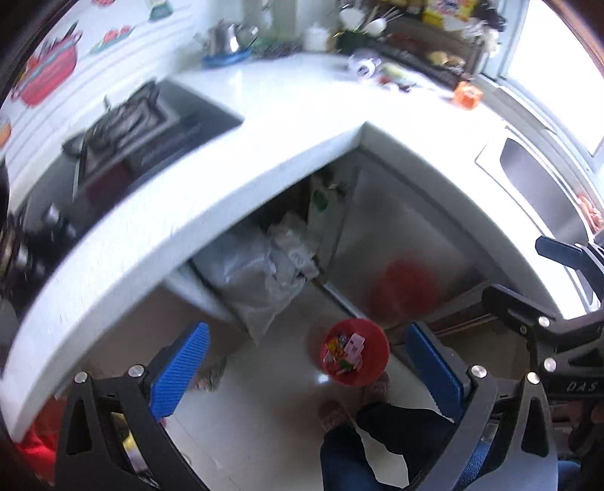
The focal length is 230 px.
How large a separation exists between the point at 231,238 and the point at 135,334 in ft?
0.994

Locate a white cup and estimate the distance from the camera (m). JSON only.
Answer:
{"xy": [362, 67], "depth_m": 0.326}

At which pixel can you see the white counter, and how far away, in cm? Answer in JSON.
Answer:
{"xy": [302, 117], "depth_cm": 27.4}

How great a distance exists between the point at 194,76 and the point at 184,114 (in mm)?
245

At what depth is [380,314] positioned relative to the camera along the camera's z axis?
0.711 metres

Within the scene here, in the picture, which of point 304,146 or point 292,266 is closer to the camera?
point 304,146

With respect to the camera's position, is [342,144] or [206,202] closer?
[206,202]

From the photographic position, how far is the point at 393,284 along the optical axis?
533 mm

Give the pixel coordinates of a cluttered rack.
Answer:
[427,49]

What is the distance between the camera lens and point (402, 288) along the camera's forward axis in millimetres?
512

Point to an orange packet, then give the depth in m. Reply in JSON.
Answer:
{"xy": [468, 95], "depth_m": 0.326}

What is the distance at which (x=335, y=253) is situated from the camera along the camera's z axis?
681 mm

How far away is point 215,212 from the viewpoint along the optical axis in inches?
8.51

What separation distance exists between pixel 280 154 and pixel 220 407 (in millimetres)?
951

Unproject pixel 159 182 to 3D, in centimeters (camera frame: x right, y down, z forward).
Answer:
(-16.9, -8.2, 21.9)

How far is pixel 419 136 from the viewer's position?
0.887 ft

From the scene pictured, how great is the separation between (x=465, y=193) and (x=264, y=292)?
27.44 inches

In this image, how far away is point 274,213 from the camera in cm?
66.8

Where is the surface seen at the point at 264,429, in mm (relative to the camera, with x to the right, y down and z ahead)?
(-165, 701, 714)

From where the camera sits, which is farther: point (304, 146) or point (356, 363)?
point (356, 363)

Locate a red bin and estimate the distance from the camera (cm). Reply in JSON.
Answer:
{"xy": [355, 357], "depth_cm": 81.0}

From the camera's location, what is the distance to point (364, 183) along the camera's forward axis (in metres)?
0.381
